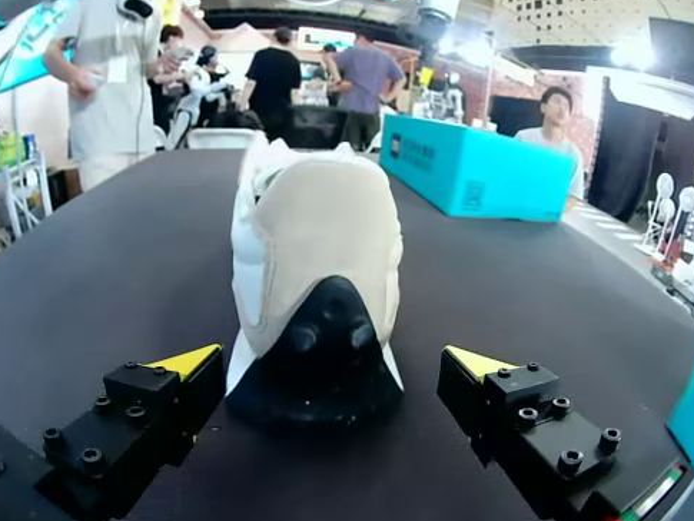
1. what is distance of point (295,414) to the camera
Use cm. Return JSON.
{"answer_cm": 11.9}
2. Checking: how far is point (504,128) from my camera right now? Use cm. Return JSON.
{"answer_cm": 459.7}
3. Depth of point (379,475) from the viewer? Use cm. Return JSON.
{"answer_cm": 11.2}
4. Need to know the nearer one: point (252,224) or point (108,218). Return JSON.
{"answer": "point (252,224)"}
